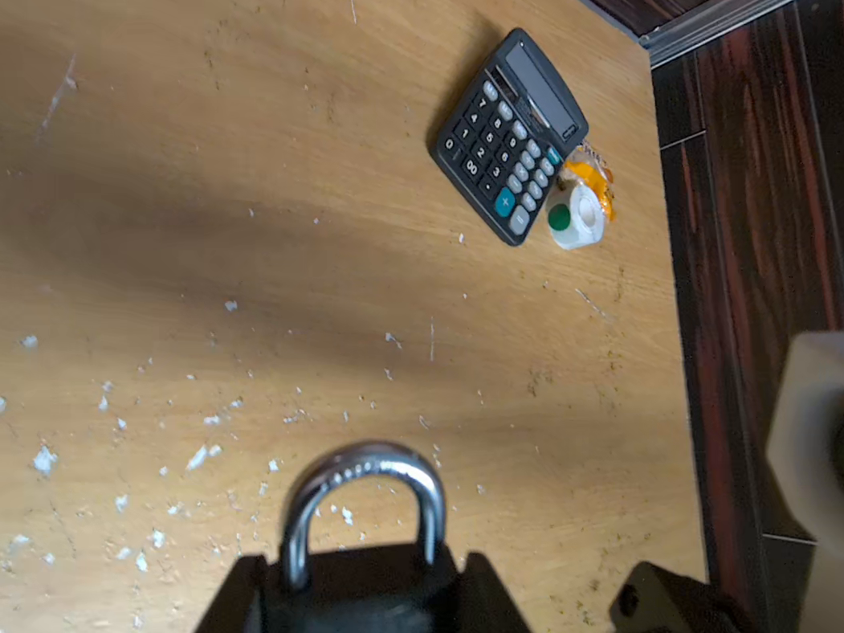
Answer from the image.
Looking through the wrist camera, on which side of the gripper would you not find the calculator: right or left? left
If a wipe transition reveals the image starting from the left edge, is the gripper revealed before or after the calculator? before
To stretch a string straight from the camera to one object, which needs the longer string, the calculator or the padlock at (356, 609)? the calculator
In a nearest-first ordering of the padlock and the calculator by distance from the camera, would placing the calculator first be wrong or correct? wrong
